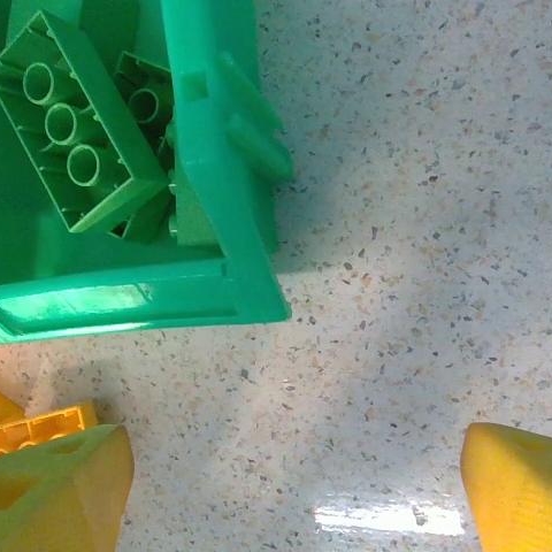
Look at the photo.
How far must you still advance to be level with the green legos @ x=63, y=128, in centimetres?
8.7
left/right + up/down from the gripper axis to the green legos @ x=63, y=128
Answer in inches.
left 3.0 / up 2.0
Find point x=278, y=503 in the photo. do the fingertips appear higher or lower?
higher
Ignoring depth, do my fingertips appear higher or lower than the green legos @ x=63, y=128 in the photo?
lower
